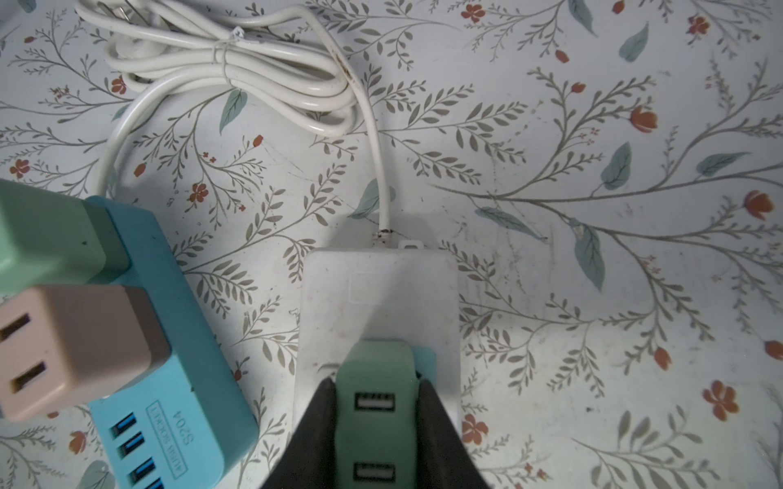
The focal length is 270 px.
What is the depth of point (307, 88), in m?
0.157
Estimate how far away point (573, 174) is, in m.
0.167
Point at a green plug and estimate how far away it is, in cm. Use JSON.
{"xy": [61, 245], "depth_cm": 11.5}
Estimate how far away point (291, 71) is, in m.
0.163
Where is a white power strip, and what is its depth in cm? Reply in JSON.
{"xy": [379, 292], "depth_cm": 13.4}
